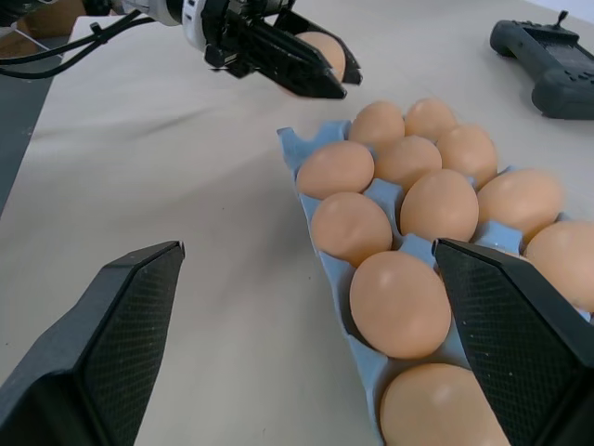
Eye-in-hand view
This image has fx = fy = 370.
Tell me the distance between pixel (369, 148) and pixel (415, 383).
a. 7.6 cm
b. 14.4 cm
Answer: b
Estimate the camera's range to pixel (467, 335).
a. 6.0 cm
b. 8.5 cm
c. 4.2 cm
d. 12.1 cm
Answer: b
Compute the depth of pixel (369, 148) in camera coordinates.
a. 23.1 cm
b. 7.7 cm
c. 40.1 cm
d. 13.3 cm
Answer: a
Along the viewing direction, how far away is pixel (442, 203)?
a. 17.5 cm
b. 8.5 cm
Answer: a
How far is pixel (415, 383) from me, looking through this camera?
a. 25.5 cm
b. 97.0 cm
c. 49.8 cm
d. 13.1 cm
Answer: d
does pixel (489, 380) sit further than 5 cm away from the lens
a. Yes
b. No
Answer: a
